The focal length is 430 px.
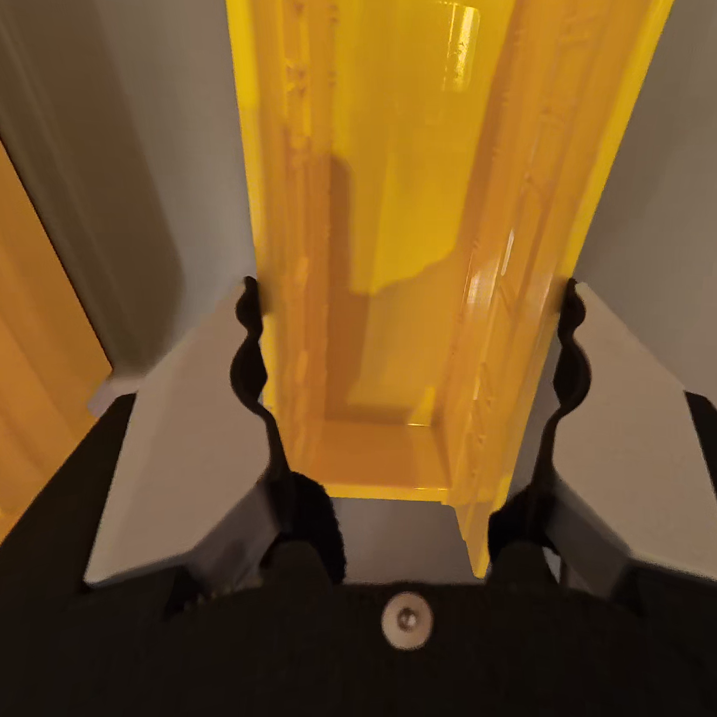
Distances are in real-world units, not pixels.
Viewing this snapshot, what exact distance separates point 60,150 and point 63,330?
0.086 meters

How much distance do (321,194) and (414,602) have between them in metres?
0.168

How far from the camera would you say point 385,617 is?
53 mm

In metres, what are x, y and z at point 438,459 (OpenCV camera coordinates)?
(0.050, 0.059, 0.259)

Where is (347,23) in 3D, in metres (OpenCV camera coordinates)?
(-0.003, -0.134, 0.165)

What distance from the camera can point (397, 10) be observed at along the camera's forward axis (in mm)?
160

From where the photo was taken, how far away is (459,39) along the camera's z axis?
0.163 m

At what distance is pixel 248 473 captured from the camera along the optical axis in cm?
7.6

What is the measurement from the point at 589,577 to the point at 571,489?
1.3cm

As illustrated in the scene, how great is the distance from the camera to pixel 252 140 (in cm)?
11.3

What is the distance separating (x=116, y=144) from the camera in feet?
0.696

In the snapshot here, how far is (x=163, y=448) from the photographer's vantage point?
8.2 centimetres

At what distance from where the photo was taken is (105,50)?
19.0cm

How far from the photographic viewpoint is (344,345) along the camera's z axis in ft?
0.819

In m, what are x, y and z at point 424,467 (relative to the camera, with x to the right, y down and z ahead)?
(0.041, 0.062, 0.255)

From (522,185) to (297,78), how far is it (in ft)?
0.278
